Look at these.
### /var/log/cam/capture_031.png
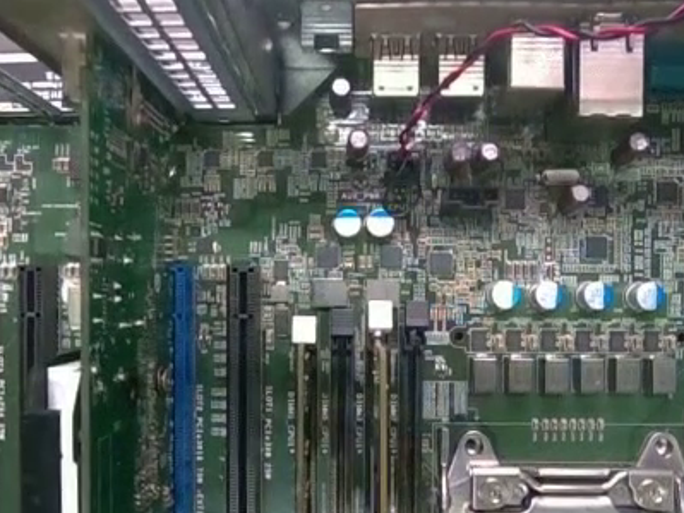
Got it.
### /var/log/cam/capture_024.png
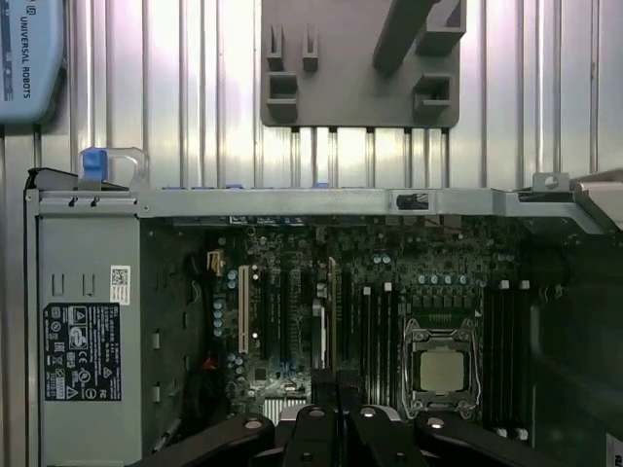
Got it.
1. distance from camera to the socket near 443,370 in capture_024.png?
38.4 cm
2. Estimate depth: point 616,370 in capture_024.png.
27.2 cm
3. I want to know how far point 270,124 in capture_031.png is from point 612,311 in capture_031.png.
11.6 cm
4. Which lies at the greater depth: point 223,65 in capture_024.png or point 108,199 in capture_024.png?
point 223,65 in capture_024.png
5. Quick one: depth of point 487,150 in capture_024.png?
40.7 cm
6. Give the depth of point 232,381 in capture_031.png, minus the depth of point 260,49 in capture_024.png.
-21.3 cm
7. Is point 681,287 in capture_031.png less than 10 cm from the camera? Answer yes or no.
no
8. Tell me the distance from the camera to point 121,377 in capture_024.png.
24.8 cm
